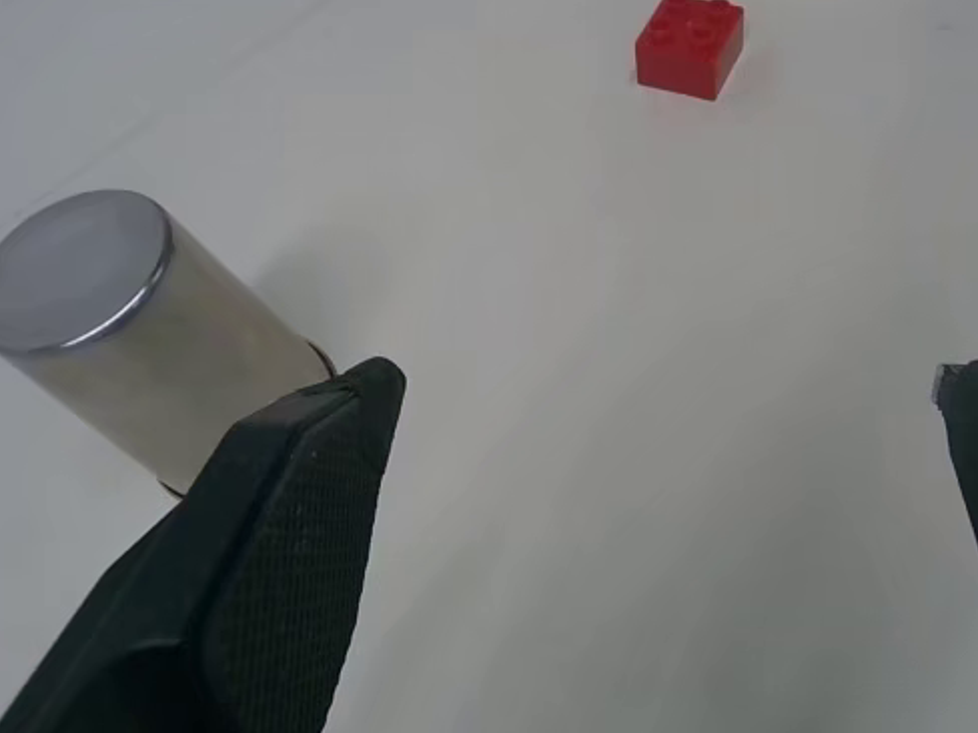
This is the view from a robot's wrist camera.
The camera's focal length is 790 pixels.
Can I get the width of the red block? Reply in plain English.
I'd estimate 3.7 centimeters.

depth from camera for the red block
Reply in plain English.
Maybe 27.6 centimeters.

